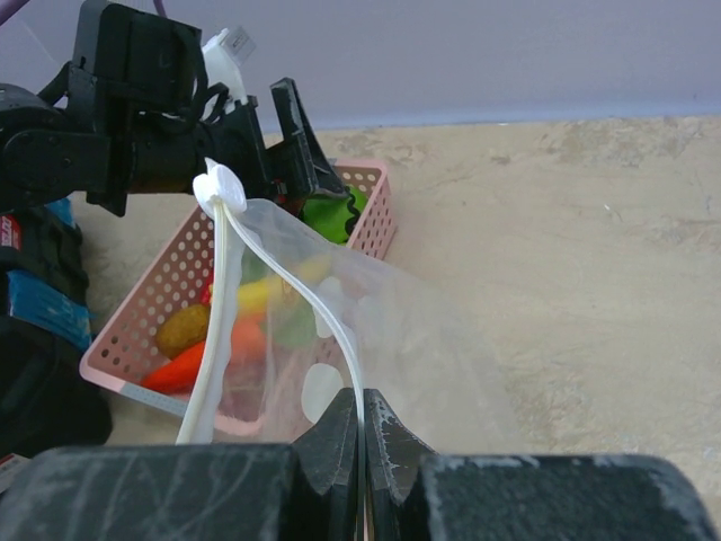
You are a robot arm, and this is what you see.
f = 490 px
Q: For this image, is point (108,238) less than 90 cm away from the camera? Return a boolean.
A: True
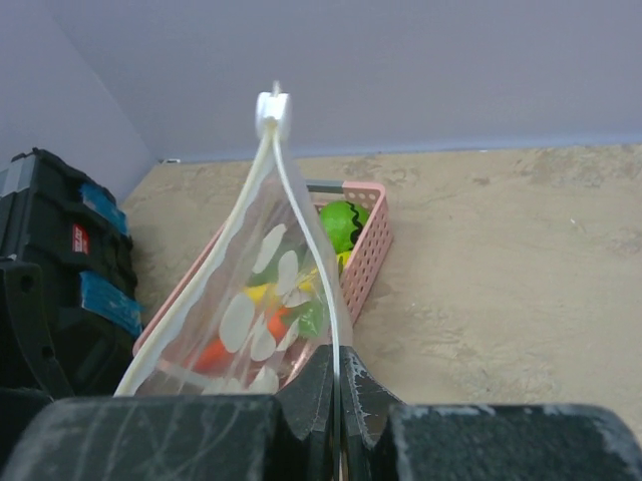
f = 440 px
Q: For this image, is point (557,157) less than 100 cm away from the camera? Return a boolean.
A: True
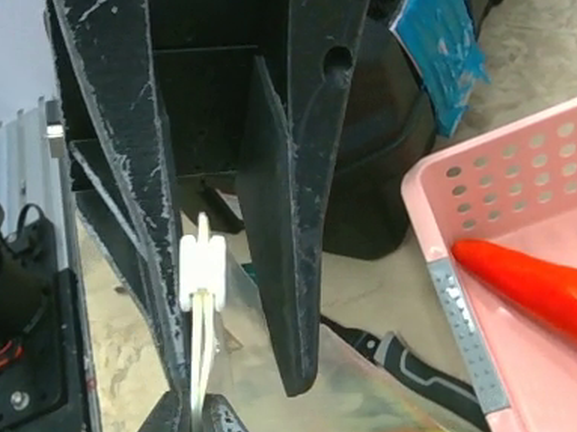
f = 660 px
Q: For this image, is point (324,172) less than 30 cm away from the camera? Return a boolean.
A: True
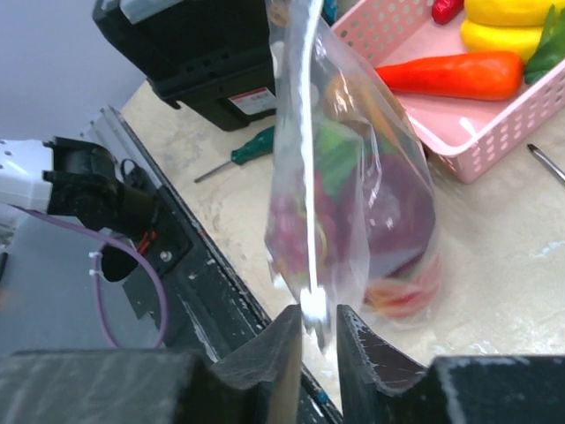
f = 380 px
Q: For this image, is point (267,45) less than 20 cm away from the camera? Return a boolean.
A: False
